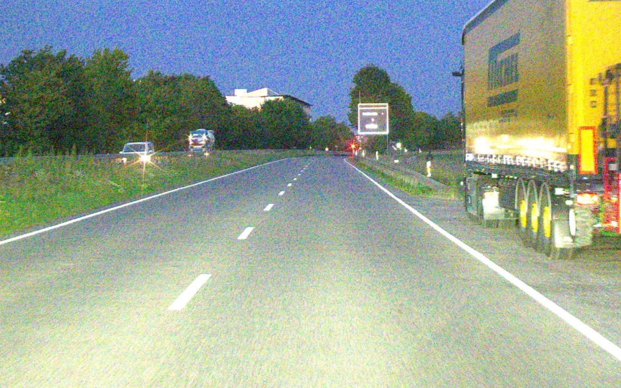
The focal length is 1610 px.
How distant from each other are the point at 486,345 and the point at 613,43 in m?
7.77

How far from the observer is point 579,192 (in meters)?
20.4

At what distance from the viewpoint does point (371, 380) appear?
34.3ft

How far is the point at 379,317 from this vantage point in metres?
14.2

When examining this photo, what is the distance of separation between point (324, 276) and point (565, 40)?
4.52 metres

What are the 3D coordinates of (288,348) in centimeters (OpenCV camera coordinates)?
(-16, 114, 1199)

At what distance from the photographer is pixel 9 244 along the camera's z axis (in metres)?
24.1

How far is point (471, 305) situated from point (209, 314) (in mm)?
2614

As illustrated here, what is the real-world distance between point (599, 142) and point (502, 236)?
8.06 m

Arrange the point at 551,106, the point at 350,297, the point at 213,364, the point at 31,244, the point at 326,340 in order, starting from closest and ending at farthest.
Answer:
1. the point at 213,364
2. the point at 326,340
3. the point at 350,297
4. the point at 551,106
5. the point at 31,244

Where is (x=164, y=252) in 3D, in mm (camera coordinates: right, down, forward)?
(-2031, 813, 22384)

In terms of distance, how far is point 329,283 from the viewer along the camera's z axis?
1753 cm

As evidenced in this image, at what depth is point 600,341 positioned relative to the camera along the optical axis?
1255 cm

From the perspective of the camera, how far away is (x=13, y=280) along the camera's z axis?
58.1 feet

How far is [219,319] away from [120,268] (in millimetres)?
5560

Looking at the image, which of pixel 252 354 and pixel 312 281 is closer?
pixel 252 354

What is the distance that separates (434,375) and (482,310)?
4.33m

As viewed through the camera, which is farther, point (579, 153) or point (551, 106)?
point (551, 106)

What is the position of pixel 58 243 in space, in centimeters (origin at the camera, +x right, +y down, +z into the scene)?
(-385, 75, 2461)

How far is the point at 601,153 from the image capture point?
19167 mm

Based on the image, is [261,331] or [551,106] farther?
[551,106]

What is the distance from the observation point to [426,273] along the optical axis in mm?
19164

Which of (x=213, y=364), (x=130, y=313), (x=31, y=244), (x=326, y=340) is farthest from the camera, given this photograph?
(x=31, y=244)
